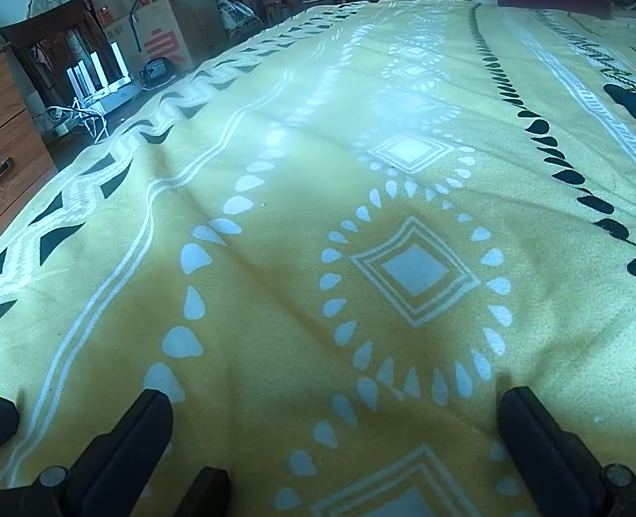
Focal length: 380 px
The image puts the spot at pixel column 584, row 320 at a depth of 27.3 centimetres.
Relative to the camera, the spot at pixel column 425, row 4 sits at a depth of 161.9 centimetres.
In this image, the depth of the spot at pixel column 143, row 199 is roughly 55.8 centimetres.
Going straight from the spot at pixel column 96, row 346 to the spot at pixel column 584, row 320 covers 47.6 centimetres.
Between the spot at pixel column 71, row 48 and the spot at pixel column 357, row 205, the lens is nearest to the spot at pixel column 357, row 205.
The spot at pixel column 96, row 346 appears at a camera distance of 35.4 centimetres.
From where the picture was taken, the spot at pixel column 370, row 189 is about 46.6 centimetres away.
Measured point to point, the spot at pixel column 425, row 4 and the spot at pixel column 357, row 205 are 179.3 centimetres apart.
